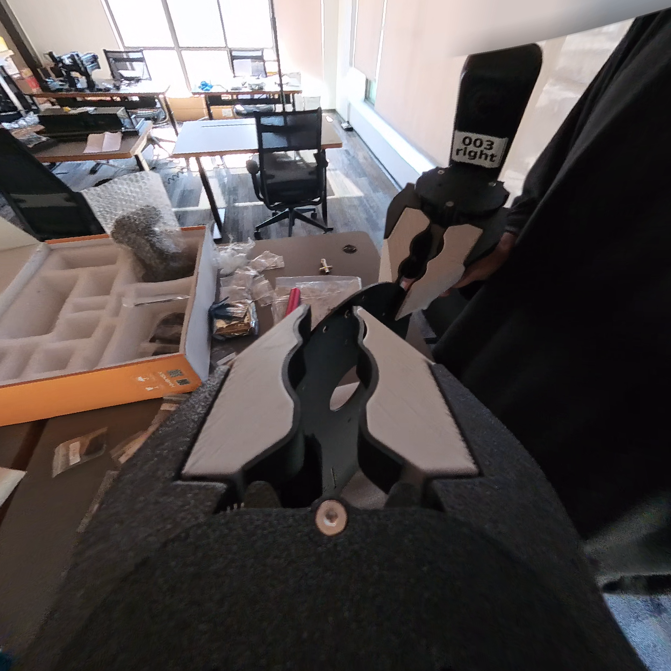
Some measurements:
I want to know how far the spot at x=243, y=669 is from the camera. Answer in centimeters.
That's 3.6 centimeters.
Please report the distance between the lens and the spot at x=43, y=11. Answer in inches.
Roughly 146.3 inches from the viewpoint.
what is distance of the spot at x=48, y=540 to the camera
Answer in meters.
Roughly 0.309 meters.
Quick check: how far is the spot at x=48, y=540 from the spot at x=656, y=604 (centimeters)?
approx 191.4 centimeters
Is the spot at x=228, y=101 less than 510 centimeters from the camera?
Yes
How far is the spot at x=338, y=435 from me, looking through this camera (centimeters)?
Maybe 20.0 centimeters.
